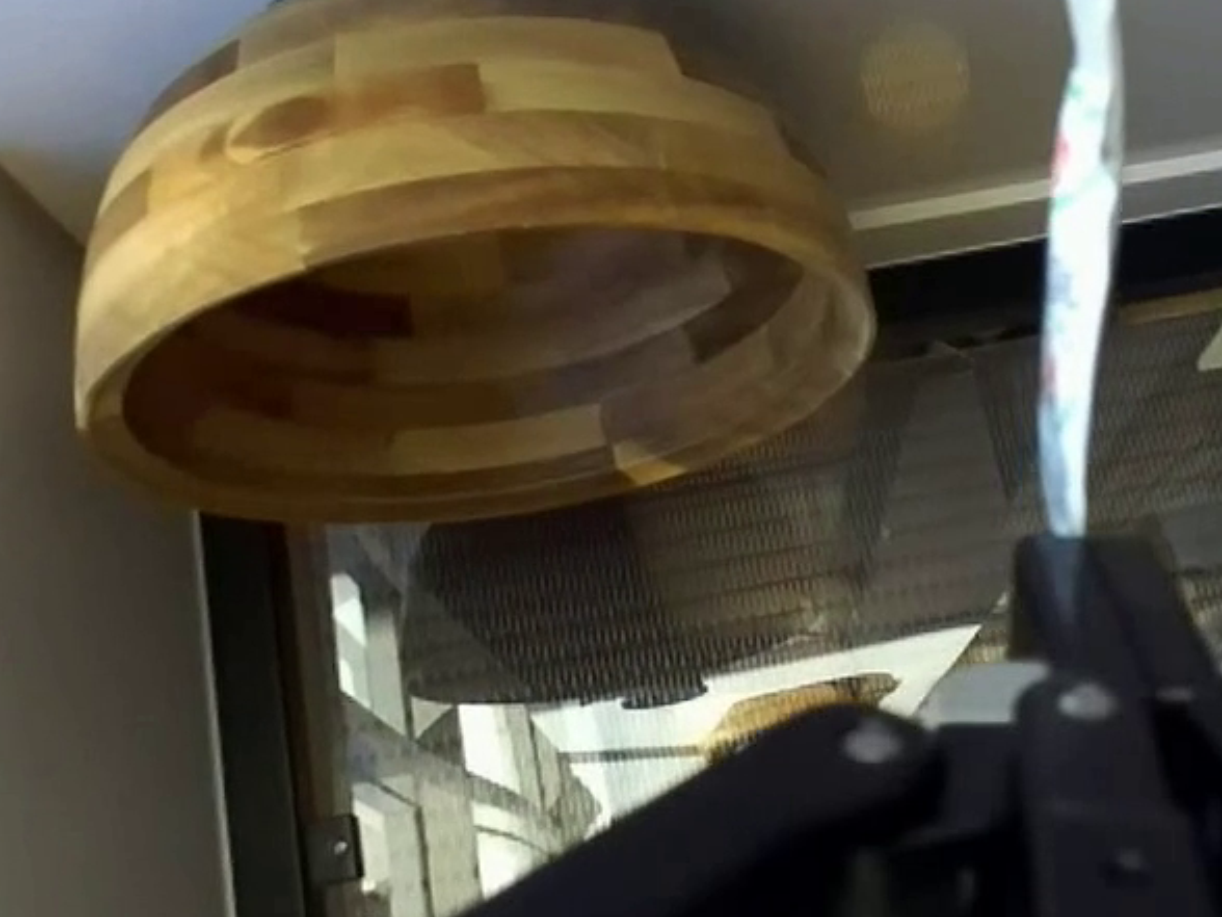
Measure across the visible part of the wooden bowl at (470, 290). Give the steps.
Actual size ≈ 24.7 cm
Edges: (92, 237), (846, 237)
Size in pixels = 846 - 92 = 754 px
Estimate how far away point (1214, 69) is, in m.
0.74
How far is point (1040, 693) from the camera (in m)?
0.13
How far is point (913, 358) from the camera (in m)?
0.89
